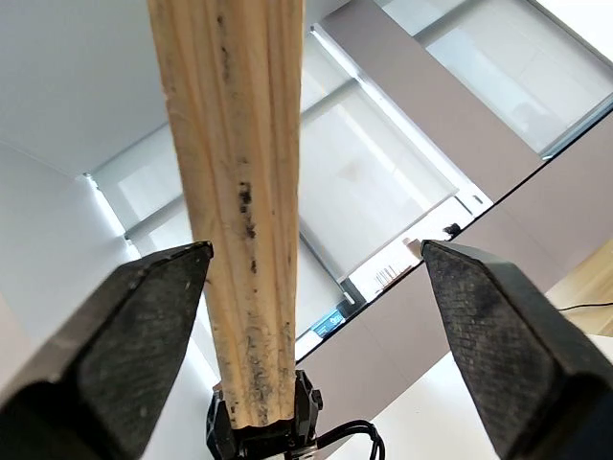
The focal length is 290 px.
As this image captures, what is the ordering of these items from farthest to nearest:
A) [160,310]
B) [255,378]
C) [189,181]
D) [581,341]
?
[255,378]
[189,181]
[160,310]
[581,341]

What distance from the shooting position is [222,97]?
0.089m

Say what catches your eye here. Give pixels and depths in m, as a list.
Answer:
- wooden bar (236, 192): 0.100 m

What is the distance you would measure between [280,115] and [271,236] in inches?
1.66

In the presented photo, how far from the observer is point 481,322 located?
68 mm

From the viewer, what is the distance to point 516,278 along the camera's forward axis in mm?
64

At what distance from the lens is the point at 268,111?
9.3 cm

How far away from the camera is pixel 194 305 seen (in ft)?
0.294

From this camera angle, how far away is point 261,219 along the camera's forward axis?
106 millimetres

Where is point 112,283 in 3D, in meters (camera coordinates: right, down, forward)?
(-0.045, 0.010, 0.066)

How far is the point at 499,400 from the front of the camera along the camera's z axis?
0.211 ft

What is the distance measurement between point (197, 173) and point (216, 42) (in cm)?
3.9

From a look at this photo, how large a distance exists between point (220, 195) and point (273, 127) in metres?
0.029

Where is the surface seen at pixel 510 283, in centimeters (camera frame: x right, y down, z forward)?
(4.2, 1.0, 6.3)

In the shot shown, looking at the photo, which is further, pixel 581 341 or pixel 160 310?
pixel 160 310

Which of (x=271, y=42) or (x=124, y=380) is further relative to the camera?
(x=271, y=42)

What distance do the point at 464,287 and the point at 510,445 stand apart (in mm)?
34

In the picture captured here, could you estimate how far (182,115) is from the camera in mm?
89
